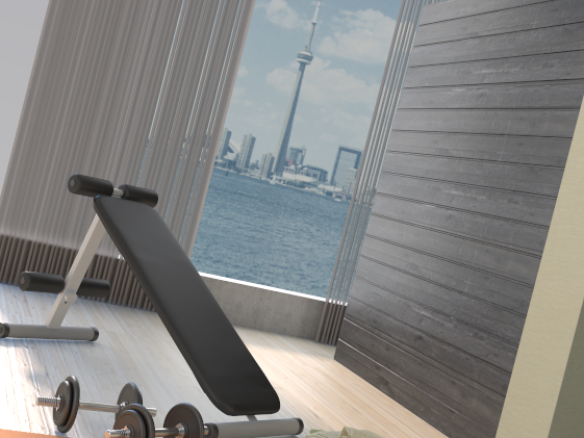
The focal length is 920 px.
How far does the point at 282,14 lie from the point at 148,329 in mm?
31589

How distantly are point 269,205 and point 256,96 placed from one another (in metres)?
4.22

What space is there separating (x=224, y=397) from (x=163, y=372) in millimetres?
837

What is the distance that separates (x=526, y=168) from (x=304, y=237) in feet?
102

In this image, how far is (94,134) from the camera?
5312 mm

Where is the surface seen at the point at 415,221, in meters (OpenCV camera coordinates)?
(0.66, 0.01, 4.85)

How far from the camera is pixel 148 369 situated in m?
4.01

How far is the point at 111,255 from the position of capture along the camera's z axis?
5444mm

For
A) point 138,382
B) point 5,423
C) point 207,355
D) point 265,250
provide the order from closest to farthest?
point 5,423 < point 207,355 < point 138,382 < point 265,250

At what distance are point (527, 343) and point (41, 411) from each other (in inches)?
64.6

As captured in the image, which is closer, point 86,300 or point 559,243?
point 559,243

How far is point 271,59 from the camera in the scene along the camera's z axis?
35442 mm

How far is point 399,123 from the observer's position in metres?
5.32

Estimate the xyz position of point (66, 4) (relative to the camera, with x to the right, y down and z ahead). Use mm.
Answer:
(-1246, -1187, 5211)

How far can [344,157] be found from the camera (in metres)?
34.9

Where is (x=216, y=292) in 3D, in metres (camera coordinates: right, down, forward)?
(-0.46, 0.46, 5.72)

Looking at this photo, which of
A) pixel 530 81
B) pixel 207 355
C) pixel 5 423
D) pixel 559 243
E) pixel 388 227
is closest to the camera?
pixel 559 243

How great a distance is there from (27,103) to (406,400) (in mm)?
2616

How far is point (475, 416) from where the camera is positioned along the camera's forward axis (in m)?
3.93

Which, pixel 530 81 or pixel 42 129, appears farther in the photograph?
pixel 42 129

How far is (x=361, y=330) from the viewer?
5163 mm

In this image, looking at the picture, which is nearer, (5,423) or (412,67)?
(5,423)

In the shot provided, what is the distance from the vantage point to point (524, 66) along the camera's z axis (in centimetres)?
420
